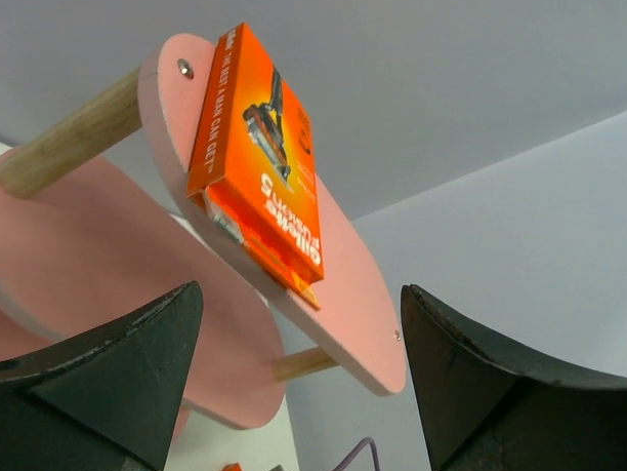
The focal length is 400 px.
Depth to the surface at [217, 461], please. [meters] 0.631 meters.
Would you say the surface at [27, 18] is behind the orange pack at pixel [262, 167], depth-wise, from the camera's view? Yes.
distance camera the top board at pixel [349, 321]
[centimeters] 34.5 centimeters.
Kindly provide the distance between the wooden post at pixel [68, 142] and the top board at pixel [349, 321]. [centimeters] 24.8 centimeters.
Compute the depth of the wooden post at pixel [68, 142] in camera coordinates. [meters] 0.260 meters.
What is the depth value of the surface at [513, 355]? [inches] 3.2 inches.
